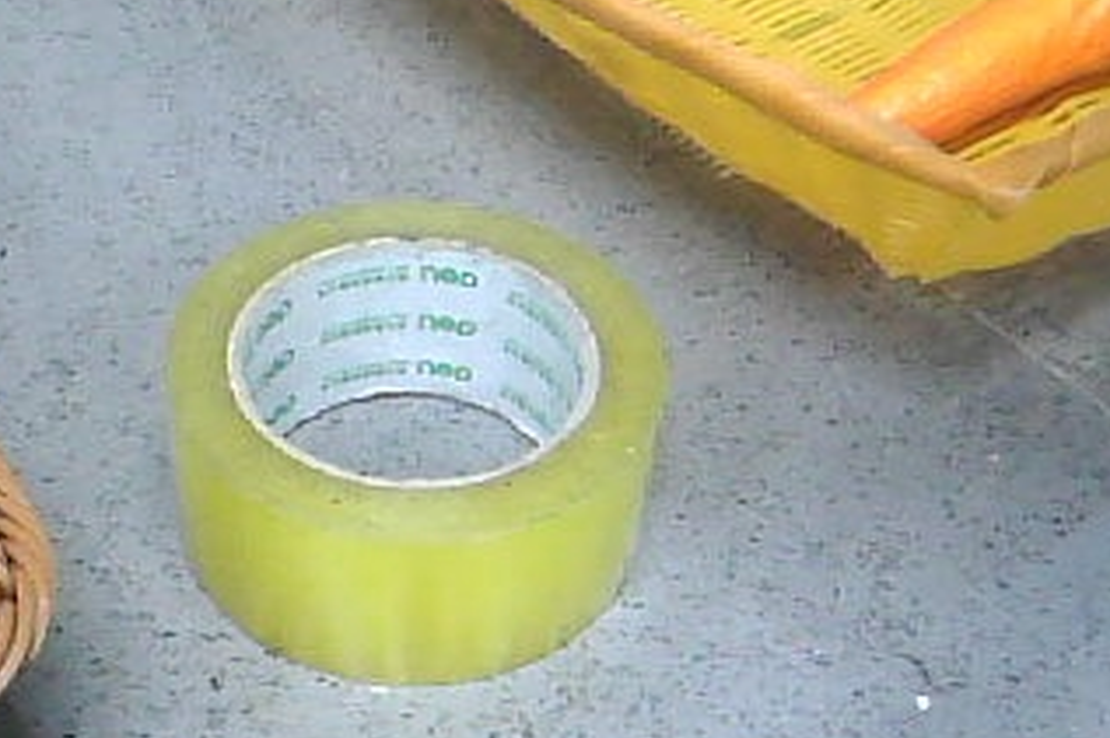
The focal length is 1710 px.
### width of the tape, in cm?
10.1 cm

